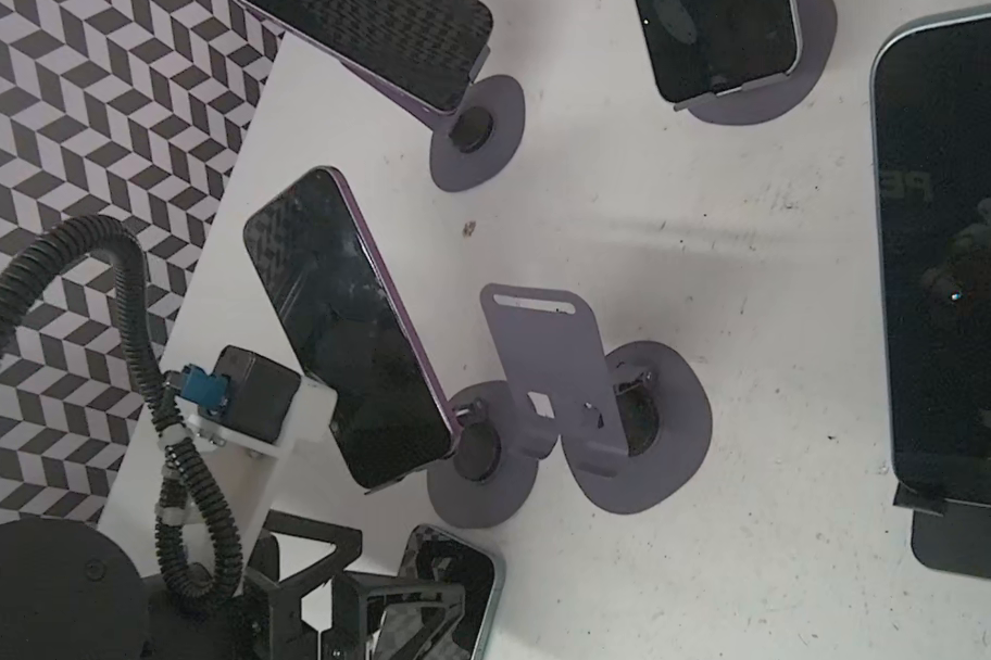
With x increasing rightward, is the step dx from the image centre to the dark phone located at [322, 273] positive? No
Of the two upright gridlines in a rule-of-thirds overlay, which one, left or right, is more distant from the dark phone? Right
